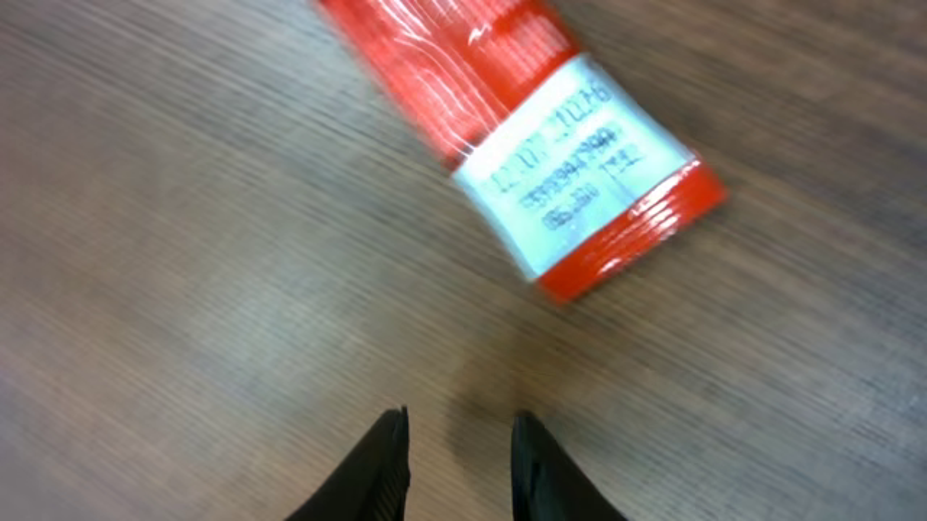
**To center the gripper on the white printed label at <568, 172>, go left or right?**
Right.

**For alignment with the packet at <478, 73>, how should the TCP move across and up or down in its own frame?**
Right: 0.3 cm and up: 6.7 cm.

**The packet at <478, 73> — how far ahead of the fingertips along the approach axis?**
1.5 cm.

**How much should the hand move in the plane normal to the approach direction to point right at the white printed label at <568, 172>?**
Right: 1.8 cm and up: 5.1 cm.

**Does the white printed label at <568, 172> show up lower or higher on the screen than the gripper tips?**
Higher.

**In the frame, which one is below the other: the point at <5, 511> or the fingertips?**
The point at <5, 511>.

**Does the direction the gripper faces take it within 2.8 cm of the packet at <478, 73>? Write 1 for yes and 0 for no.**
0

